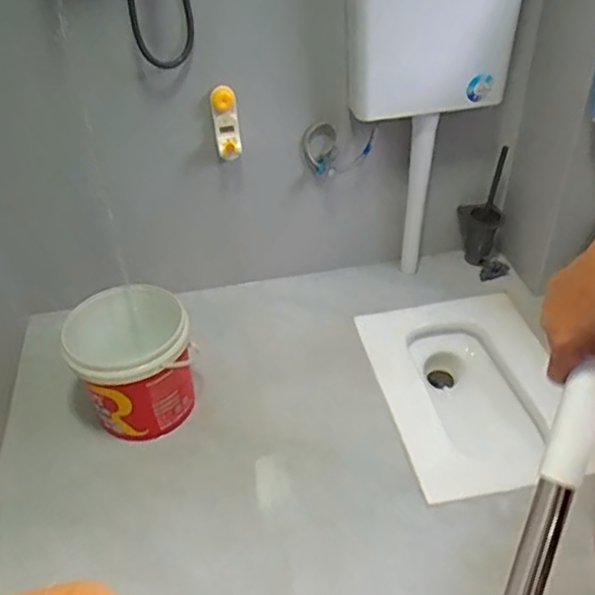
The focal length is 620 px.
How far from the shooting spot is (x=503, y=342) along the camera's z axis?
71.57 inches

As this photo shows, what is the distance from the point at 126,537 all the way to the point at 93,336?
44.5 cm

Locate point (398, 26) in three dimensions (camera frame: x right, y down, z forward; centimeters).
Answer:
(21.9, -58.5, 133.8)

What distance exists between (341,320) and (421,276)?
31.2 centimetres

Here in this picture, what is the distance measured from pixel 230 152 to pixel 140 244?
1.052 feet

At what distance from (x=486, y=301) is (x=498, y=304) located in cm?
3.3

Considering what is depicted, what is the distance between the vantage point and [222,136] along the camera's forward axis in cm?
151.6

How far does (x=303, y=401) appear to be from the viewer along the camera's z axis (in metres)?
1.614

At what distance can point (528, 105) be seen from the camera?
1640mm

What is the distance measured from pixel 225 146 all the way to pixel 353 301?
23.05 inches

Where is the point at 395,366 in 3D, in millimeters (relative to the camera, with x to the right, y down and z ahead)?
(273, 191, 1720)

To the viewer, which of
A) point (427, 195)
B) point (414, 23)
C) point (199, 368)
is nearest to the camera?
point (414, 23)

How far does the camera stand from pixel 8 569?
124.5 centimetres

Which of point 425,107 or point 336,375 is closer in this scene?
point 425,107

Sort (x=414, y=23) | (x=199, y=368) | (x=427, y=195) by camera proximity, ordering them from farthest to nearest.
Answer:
(x=427, y=195) > (x=199, y=368) > (x=414, y=23)

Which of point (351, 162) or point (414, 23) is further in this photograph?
point (351, 162)

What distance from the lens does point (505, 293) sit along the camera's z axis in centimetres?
186.4

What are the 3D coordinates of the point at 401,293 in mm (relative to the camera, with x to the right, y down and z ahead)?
(311, -11, 1847)

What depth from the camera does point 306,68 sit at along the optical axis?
1.703m

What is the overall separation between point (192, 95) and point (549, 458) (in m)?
1.246

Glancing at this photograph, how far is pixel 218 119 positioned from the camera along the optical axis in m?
1.498

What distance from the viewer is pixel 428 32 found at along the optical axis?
4.482ft
